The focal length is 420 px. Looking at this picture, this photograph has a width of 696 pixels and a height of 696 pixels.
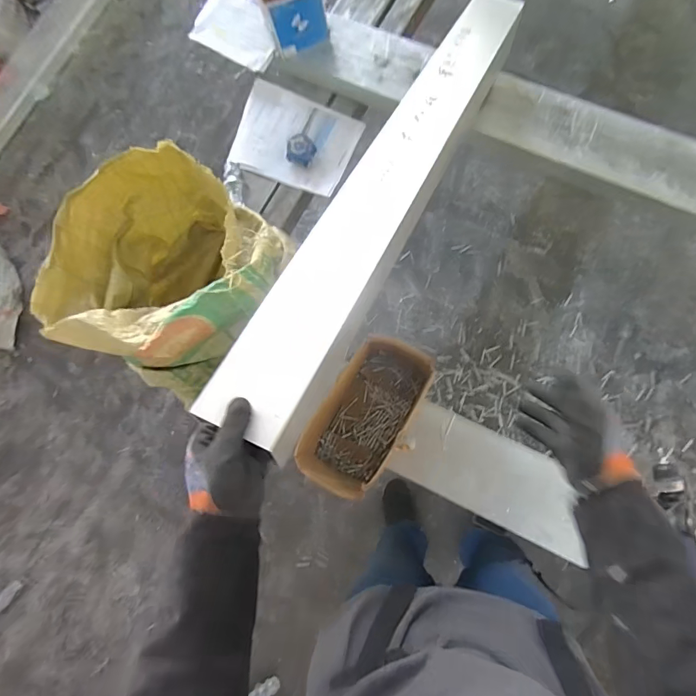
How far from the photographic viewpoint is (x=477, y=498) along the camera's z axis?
74.2 cm

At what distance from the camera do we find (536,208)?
4.815ft

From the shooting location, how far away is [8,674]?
1.369 meters

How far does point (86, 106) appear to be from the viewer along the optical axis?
6.063ft

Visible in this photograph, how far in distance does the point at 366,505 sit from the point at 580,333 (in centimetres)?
92.1

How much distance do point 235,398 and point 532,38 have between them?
191.6cm

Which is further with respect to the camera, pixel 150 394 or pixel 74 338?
pixel 150 394

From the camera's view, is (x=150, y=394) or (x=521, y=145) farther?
(x=150, y=394)

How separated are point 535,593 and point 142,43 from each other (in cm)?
239.0

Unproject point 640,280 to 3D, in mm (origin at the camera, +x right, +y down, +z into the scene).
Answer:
(992, -223, 1382)

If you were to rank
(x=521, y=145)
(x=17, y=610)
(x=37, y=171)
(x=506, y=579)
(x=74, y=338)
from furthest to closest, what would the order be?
(x=37, y=171) > (x=17, y=610) > (x=521, y=145) > (x=506, y=579) > (x=74, y=338)

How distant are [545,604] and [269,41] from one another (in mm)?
1282

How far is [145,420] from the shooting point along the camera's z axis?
1522mm

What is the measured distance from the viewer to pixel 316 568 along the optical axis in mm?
1351

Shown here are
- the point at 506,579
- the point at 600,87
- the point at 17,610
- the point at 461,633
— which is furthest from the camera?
the point at 600,87

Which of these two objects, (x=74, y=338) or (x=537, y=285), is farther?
(x=537, y=285)

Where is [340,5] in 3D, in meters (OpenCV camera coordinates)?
(-0.016, -0.841, 1.064)

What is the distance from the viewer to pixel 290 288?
1.736 feet

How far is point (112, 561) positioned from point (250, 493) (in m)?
1.352

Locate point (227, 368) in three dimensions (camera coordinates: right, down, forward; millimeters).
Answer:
(-135, 25, 477)

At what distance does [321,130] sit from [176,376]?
0.654 metres

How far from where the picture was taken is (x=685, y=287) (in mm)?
1337

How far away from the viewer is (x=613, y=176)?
838 millimetres
